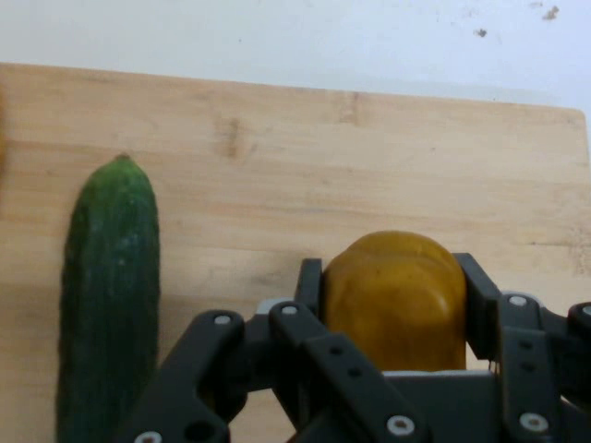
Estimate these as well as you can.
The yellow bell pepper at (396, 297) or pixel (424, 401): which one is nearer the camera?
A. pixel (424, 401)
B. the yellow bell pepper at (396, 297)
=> A
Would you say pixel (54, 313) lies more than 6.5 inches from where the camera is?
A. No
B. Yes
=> B
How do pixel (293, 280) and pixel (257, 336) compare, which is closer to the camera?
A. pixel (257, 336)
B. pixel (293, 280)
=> A
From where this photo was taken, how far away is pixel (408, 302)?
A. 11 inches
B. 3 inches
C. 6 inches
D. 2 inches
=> C
